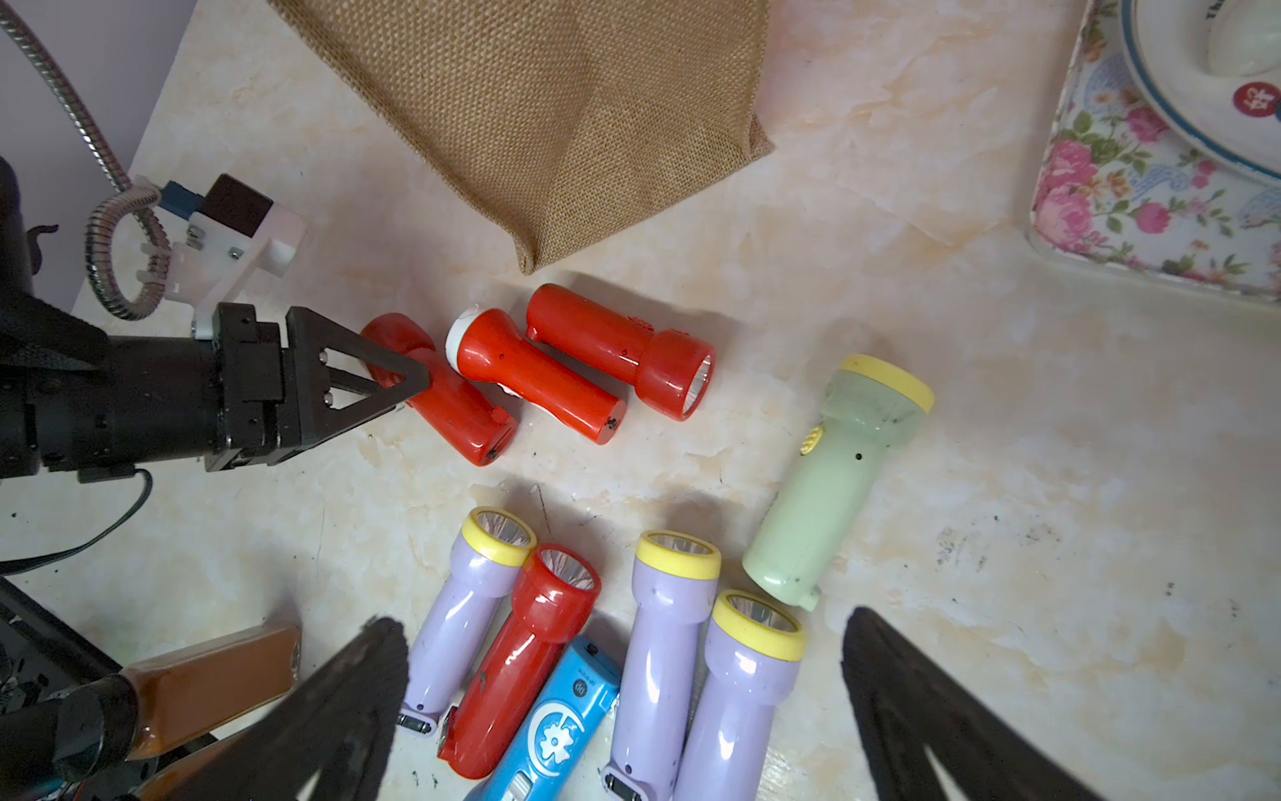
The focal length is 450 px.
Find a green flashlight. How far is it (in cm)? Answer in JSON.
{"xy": [878, 402], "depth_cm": 21.8}
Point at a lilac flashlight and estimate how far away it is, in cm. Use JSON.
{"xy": [678, 563], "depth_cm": 22.8}
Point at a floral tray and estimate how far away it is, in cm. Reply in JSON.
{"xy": [1136, 204], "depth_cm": 23.8}
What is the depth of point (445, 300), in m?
0.350
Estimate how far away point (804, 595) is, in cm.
22.4
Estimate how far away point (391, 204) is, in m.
0.382
